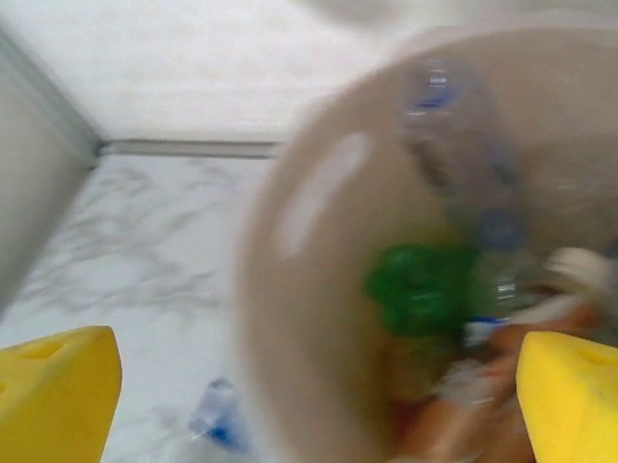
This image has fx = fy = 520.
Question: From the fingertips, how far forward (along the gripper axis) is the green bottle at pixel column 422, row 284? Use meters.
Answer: 0.200 meters.

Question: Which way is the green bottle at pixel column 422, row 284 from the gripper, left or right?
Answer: Right.

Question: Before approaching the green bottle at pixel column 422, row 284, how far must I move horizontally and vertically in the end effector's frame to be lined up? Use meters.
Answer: Right: 0.066 meters, down: 0.143 meters.

